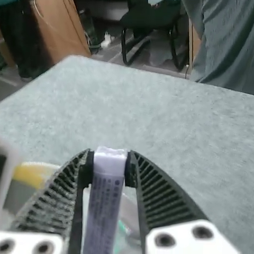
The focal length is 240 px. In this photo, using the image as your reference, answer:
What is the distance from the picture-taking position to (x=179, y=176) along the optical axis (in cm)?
35.1

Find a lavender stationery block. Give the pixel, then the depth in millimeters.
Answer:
(104, 201), 129 millimeters

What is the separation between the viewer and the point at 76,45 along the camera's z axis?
174.1 centimetres

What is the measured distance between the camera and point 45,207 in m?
0.090

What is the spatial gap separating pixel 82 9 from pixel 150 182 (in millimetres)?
2049

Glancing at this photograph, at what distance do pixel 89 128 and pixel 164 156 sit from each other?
0.159m

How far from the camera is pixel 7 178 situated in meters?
0.128

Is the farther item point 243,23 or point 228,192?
point 243,23

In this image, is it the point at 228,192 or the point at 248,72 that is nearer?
the point at 228,192

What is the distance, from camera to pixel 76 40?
1.707 metres

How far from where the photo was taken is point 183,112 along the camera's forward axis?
1.445ft

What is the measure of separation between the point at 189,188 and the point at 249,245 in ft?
0.311

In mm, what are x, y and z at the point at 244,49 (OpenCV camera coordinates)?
(331, -219, 682)

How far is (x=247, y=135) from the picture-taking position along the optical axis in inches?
14.93

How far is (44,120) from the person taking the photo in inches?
19.65

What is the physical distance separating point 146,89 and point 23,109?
0.278 metres

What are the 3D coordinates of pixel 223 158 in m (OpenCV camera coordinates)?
(0.143, 0.046, 0.359)

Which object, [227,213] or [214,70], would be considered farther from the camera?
[214,70]
